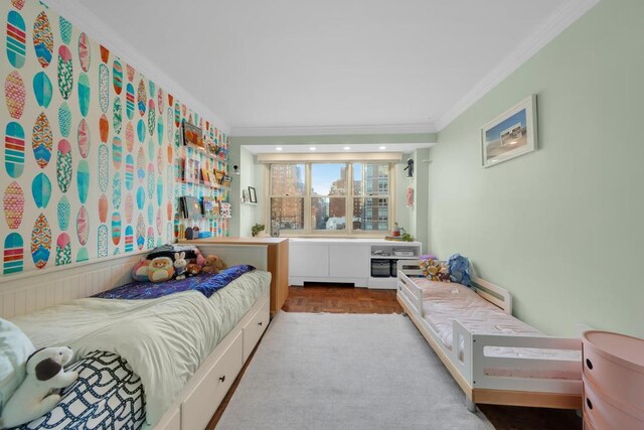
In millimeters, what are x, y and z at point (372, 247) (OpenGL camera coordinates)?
(861, -546, -4250)

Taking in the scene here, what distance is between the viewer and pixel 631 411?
3.07ft

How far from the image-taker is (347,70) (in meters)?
2.31

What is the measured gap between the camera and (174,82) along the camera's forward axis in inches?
102

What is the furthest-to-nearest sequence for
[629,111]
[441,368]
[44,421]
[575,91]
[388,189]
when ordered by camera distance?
[388,189]
[441,368]
[575,91]
[629,111]
[44,421]

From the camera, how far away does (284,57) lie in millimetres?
2129

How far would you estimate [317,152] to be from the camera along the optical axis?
4.47m

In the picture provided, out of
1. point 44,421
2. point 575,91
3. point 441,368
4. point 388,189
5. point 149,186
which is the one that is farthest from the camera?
point 388,189

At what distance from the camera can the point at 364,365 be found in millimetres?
1978

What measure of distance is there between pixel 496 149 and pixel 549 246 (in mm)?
992

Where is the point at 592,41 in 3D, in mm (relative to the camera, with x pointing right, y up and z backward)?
(1604, 1028, -1489)

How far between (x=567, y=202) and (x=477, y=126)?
4.44ft

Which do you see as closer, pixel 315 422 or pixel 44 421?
pixel 44 421

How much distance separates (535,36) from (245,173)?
3.77 m

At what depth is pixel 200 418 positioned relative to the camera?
4.20 ft

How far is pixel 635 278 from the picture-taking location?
128cm

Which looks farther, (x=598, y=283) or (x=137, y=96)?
(x=137, y=96)

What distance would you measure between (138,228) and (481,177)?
10.9 ft

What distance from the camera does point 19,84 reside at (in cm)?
136

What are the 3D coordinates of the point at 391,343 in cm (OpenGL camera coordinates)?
(64, -118, -230)

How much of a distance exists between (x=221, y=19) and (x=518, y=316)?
3.22m

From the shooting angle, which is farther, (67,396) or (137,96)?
(137,96)

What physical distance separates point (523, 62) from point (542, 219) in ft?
4.17
